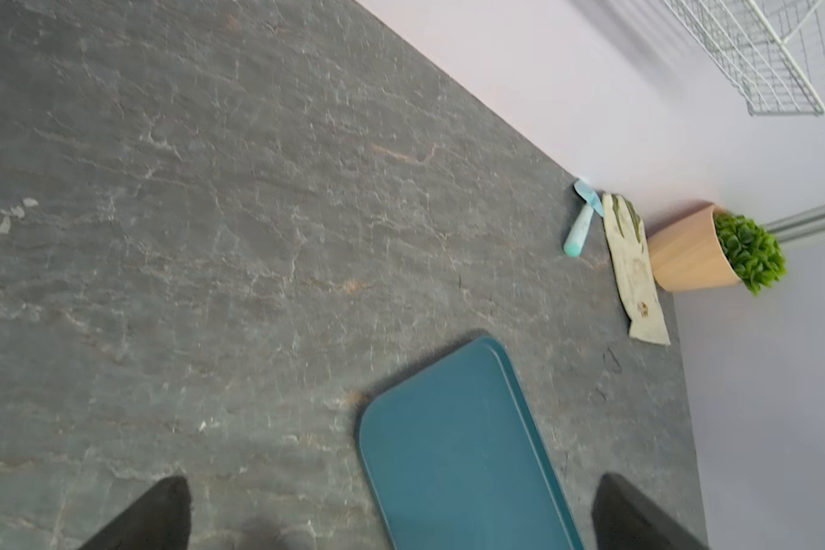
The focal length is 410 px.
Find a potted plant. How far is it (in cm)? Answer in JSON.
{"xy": [714, 249], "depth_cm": 66.5}
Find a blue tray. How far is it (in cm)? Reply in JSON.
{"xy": [471, 502], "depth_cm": 40.1}
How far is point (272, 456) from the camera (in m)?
0.319
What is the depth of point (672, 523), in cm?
7.7
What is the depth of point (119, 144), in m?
0.324
